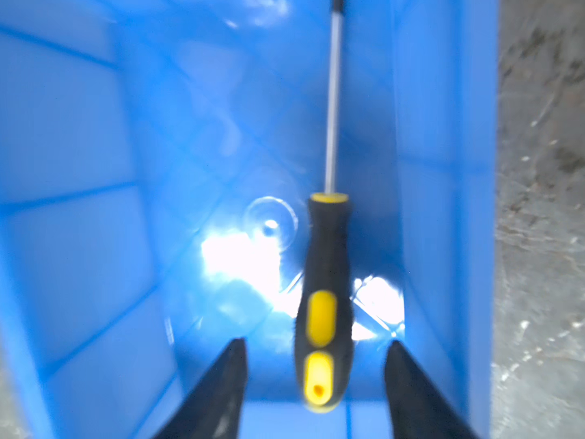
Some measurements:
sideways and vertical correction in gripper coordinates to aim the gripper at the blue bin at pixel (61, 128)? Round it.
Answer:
left by 9cm, up by 6cm
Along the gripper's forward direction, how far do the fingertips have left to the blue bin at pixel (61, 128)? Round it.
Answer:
3cm
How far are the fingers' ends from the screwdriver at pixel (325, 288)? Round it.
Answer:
2cm
